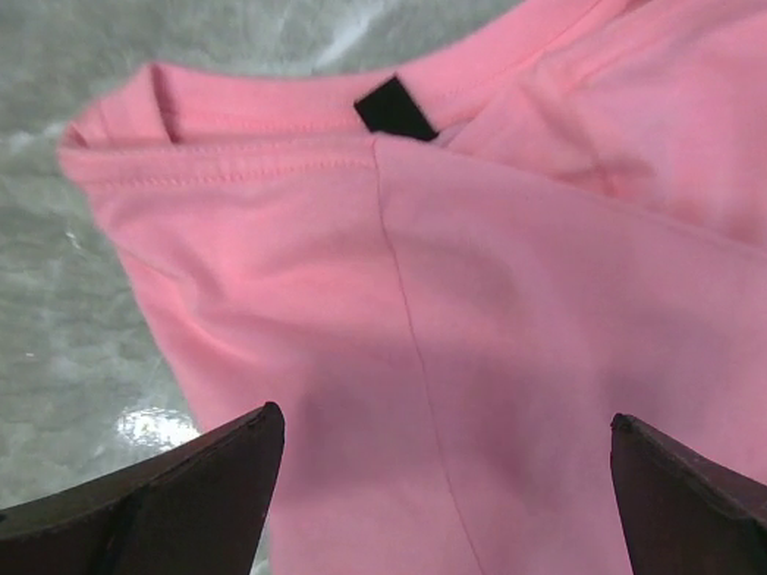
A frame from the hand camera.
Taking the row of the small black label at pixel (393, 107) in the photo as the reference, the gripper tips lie below it.
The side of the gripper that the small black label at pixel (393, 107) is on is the left.
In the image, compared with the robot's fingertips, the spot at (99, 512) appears lower.
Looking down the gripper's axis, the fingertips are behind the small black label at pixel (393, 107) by 8 cm.
